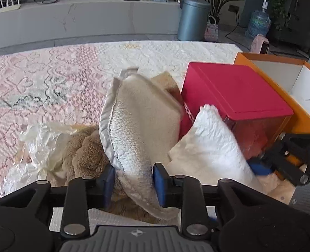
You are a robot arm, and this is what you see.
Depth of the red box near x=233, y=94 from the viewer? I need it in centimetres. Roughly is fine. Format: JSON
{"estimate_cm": 23}
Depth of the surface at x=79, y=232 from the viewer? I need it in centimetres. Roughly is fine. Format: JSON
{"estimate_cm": 6}
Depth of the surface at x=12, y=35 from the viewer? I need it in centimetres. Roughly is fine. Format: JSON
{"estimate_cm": 125}
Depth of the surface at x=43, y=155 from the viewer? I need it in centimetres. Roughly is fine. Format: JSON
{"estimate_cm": 19}
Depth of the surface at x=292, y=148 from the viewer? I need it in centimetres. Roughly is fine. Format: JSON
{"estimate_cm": 18}
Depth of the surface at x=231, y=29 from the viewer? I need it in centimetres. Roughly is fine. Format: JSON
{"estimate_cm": 224}
